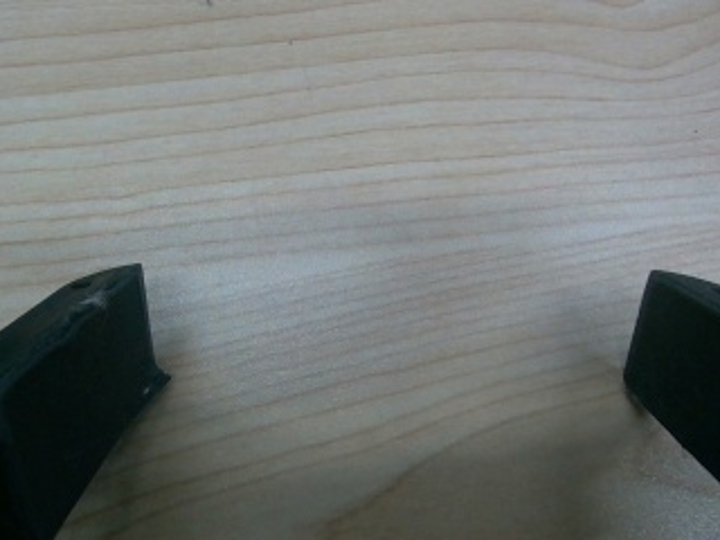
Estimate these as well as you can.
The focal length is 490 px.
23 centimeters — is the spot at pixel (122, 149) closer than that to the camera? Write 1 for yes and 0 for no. 1
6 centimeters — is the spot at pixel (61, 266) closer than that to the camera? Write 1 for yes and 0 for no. 0
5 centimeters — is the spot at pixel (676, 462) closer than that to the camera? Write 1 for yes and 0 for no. 0
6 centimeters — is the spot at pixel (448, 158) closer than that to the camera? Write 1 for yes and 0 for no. 0
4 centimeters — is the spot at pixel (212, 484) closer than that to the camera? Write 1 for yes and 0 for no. 0
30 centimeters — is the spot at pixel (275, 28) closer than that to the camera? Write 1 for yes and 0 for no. 1
